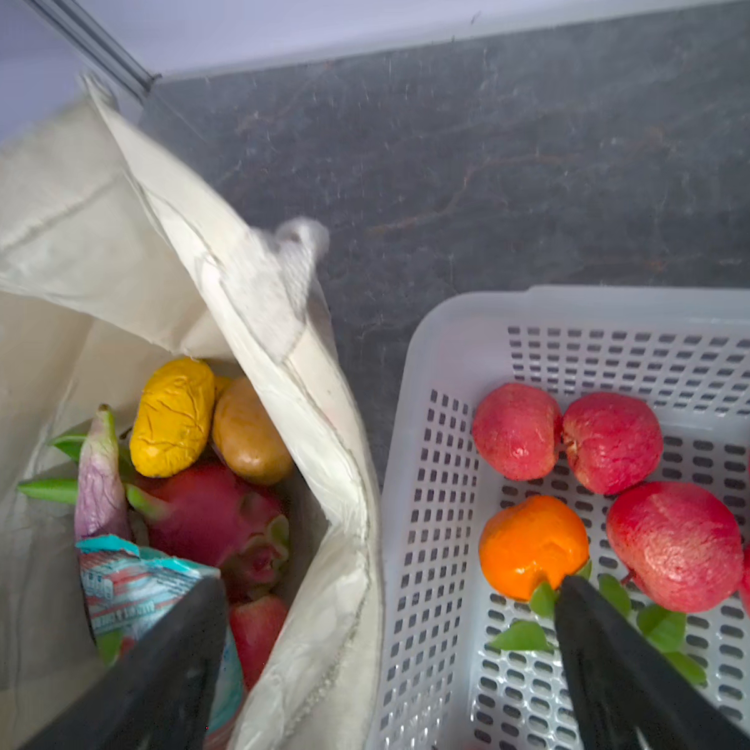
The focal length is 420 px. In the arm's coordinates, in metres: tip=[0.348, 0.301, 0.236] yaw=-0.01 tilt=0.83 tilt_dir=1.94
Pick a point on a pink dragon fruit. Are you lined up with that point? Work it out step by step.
Pink dragon fruit: pixel (215, 522)
Going straight down, the gripper lands at: (494, 537)
Error right in the image ≈ -0.177 m
Error up in the image ≈ 0.006 m
Image right, in the arm's axes = (cos(yaw), sin(yaw)) = (cos(-0.01), sin(-0.01)) = (1.000, -0.010)
Image up, in the arm's axes = (-sin(yaw), cos(yaw)) = (0.010, 1.000)
Move = error right * image right + error up * image up = -0.177 * (1.000, -0.010) + 0.006 * (0.010, 1.000) = (-0.177, 0.008) m
New position = tip + move = (0.348, 0.301) + (-0.177, 0.008) = (0.171, 0.309) m
Distance to move = sqrt((-0.177)^2 + 0.008^2) = 0.177 m
Lined up (within 0.02 m)? 0.177 >= 0.02, so no
